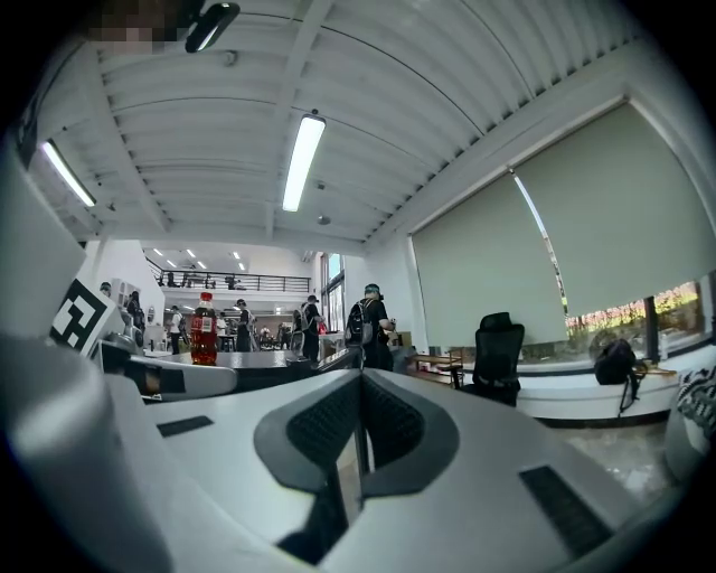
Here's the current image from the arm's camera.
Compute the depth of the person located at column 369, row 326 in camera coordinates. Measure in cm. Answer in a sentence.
The camera is separated from the person located at column 369, row 326 by 163.9 cm.
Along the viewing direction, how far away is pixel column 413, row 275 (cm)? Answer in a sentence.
Relative to the camera, pixel column 413, row 275 sits at a depth of 241.9 cm.
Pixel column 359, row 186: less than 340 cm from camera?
yes
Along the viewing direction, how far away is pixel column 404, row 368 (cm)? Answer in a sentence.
Seen from the camera, pixel column 404, row 368 lies at a depth of 200.3 cm.
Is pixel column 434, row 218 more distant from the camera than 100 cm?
yes
